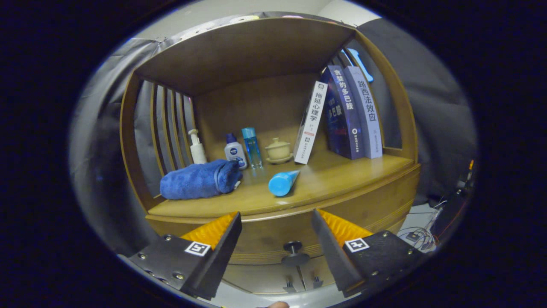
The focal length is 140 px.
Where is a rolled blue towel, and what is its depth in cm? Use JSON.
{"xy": [198, 179], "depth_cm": 22.6}
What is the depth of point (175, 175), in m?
0.237
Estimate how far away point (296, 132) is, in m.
0.504
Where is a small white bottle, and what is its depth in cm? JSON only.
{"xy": [235, 152], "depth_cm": 43.7}
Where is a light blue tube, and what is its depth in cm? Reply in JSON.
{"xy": [283, 182], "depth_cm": 18.7}
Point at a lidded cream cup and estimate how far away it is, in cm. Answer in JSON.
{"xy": [278, 150], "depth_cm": 40.5}
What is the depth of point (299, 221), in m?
0.162
